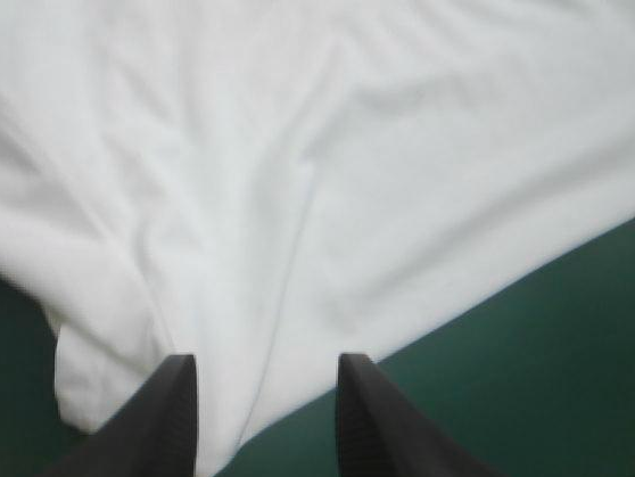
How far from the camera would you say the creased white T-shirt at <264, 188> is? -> 31.4 centimeters
